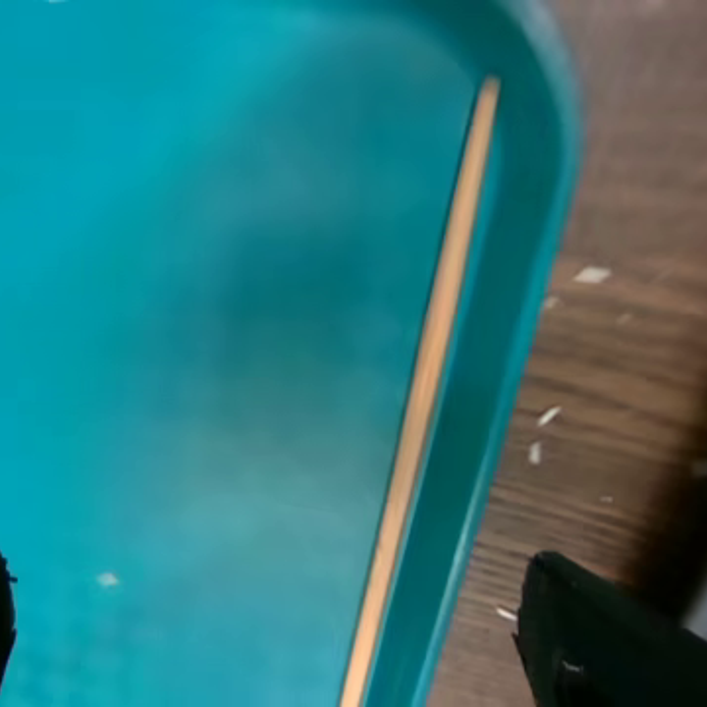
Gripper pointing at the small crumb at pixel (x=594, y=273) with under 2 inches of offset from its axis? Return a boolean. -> false
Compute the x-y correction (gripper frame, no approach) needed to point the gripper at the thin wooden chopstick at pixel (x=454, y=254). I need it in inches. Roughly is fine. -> right 2 inches; up 1 inch
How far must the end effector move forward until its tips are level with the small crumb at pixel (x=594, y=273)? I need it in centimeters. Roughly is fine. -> 8 centimeters
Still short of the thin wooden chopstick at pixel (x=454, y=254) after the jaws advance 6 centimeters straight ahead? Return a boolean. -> true
